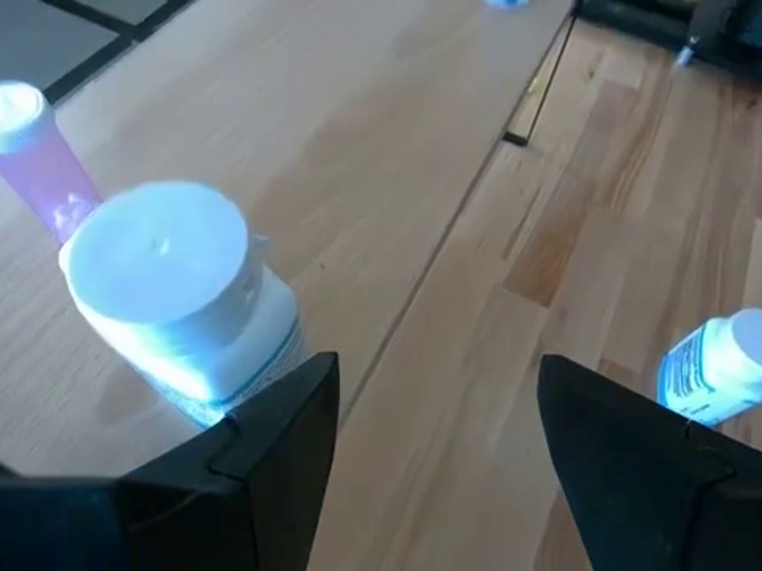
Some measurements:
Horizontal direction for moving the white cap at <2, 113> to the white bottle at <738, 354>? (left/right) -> right
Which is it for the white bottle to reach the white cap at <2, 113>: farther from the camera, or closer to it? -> closer
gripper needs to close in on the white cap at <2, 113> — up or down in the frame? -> up
